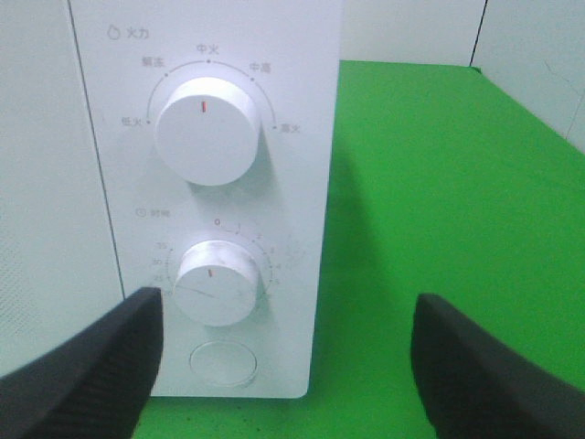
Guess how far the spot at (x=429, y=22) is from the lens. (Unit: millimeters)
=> 888
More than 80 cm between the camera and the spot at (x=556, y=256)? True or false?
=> False.
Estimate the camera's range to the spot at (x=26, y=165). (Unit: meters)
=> 0.180
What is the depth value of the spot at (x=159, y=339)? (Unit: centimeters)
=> 11.3
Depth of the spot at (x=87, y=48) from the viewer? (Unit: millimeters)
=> 160
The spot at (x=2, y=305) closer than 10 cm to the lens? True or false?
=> False.
